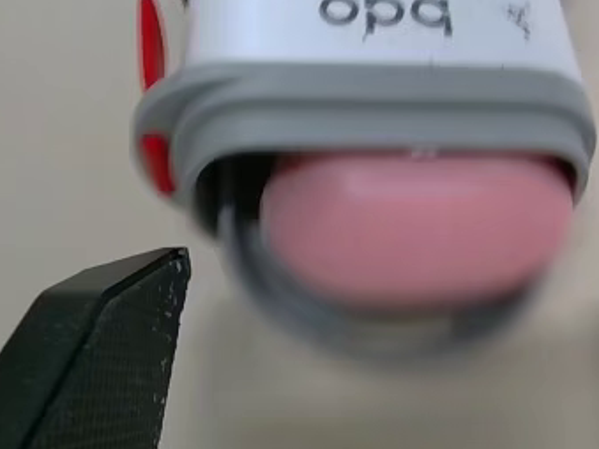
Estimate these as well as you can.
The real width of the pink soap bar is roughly 20 millimeters.
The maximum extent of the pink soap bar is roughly 44 millimeters.
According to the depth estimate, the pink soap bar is 91 millimeters from the camera.
